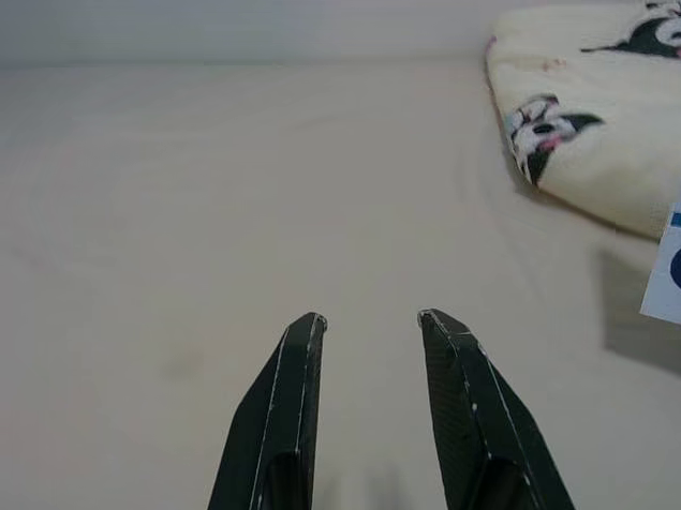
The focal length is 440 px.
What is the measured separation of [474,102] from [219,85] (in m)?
0.477

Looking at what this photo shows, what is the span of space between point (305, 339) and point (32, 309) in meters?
0.410

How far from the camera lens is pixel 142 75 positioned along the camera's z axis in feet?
3.023

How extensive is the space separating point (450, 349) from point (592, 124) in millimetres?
451

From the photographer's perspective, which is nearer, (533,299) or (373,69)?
(533,299)

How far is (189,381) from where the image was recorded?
0.325m

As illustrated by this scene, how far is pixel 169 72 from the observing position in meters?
0.920

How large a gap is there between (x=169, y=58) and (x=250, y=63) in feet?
0.611

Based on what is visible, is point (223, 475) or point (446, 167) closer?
point (223, 475)

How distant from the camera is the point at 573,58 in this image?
659 mm

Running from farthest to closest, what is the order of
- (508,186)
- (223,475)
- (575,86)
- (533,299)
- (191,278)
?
(575,86)
(508,186)
(191,278)
(533,299)
(223,475)

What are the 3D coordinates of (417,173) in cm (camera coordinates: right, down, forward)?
(9.2, -9.8, 52.3)

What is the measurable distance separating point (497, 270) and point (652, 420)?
15.5 cm

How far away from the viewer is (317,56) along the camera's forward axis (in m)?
0.904

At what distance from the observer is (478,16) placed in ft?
2.711

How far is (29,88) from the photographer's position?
91.5 centimetres

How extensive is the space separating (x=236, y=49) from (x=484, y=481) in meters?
1.004

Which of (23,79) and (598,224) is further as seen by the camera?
(23,79)

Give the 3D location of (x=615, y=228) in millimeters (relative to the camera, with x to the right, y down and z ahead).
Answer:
(259, -25, 409)

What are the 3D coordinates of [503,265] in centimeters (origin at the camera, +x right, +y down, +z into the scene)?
(14.4, 0.9, 38.6)

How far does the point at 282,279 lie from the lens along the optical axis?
15.65 inches

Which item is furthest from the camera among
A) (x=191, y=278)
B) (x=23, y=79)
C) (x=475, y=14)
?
(x=23, y=79)

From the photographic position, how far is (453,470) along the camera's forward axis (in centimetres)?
8.1
